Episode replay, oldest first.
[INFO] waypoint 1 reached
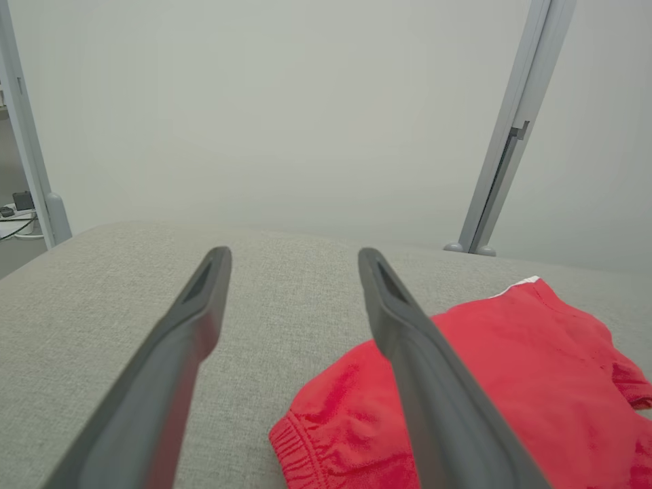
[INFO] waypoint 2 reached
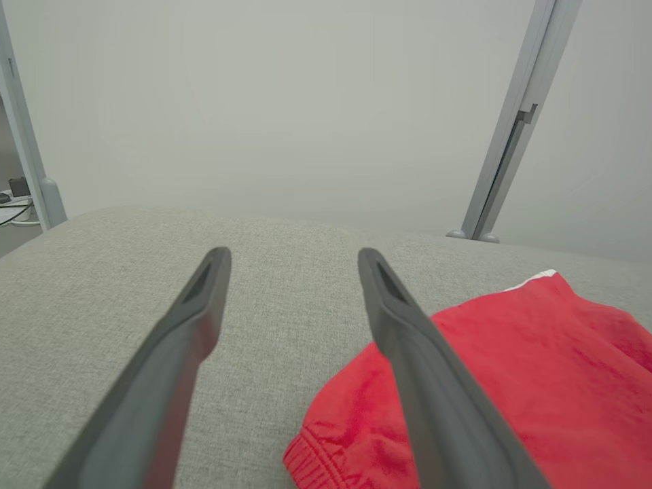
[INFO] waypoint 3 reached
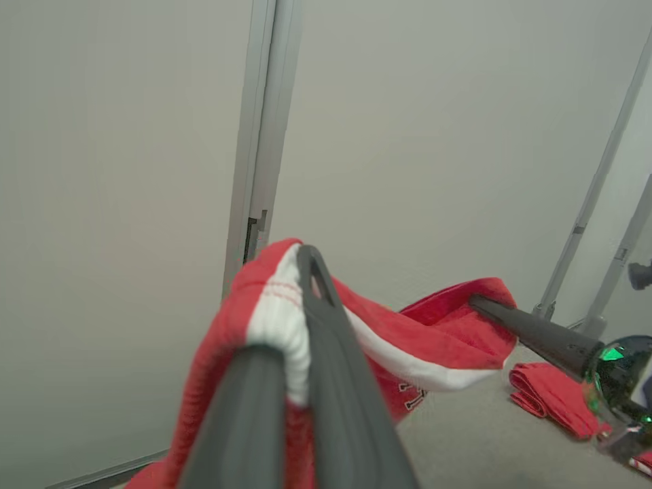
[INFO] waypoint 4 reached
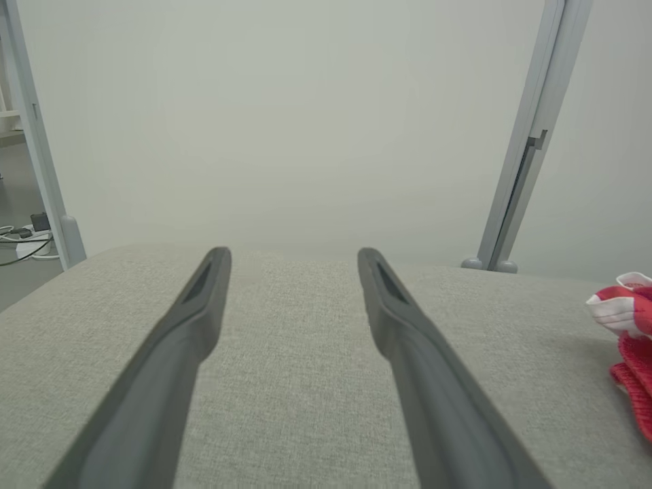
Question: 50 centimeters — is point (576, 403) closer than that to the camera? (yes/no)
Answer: yes

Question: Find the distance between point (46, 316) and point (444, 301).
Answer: roughly 38.7 centimeters

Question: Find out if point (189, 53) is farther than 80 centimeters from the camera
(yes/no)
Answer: no

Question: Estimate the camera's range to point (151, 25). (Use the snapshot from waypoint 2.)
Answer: roughly 55.7 centimeters

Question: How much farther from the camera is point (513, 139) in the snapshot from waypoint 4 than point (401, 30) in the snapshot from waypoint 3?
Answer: 16.0 centimeters

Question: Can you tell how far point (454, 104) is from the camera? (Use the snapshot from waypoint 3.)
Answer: roughly 53.1 centimeters

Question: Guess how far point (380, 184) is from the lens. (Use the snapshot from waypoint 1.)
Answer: roughly 68.1 centimeters

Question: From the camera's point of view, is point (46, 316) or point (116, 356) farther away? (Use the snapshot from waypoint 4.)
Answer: point (46, 316)

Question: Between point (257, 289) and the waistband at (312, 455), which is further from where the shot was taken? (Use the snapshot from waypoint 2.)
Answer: point (257, 289)

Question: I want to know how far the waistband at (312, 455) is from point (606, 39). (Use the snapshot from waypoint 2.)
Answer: roughly 72.5 centimeters

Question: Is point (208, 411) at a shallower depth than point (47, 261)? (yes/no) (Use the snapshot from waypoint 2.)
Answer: yes

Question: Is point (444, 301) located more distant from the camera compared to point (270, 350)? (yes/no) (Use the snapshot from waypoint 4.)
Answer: yes

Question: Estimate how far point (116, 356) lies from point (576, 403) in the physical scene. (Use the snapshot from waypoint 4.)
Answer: roughly 33.9 centimeters

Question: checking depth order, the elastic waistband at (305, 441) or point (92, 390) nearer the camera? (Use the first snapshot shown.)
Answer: the elastic waistband at (305, 441)

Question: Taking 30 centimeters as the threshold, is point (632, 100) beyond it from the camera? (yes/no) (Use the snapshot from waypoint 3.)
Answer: yes

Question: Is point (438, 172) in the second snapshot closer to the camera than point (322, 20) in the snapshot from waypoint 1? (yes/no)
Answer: no

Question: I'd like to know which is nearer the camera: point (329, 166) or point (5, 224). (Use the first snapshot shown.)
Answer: point (329, 166)

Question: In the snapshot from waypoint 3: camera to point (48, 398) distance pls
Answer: roughly 37.4 centimeters

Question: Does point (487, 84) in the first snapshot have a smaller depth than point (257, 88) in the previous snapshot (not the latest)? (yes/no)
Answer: no

